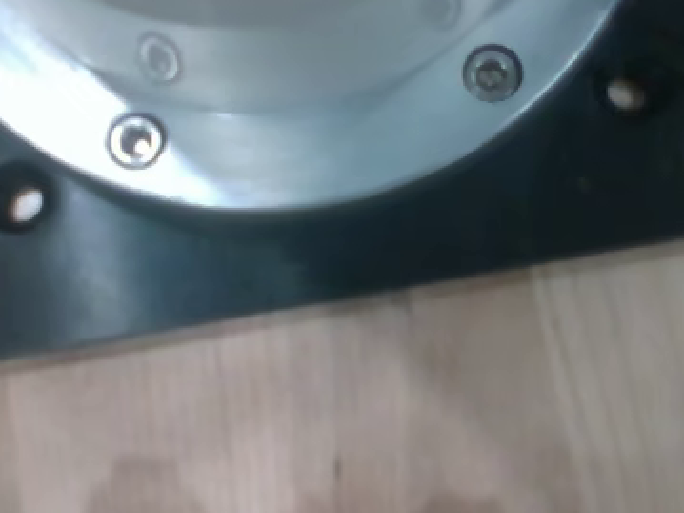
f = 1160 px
Say how far the surface at (178, 327) is from the surface at (669, 199). (in inches) A rough figure will do. Just the number. Answer: 3
Is the surface at (427, 184) more than 8.9 inches from where the picture was taken? Answer yes or no. Answer: no
Along the viewing direction, how far away is the surface at (641, 452) in inches? A rough figure will do. Just the number. Answer: 7
What is the depth value of the surface at (625, 382) in inches? A rough figure will do. Just the number. Answer: 7
Find the depth of the surface at (669, 199). (in inches) A rough figure will do. Just the number. Answer: 7
What is the depth value of the surface at (178, 327) in inches? A rough figure will do. Just the number. Answer: 7
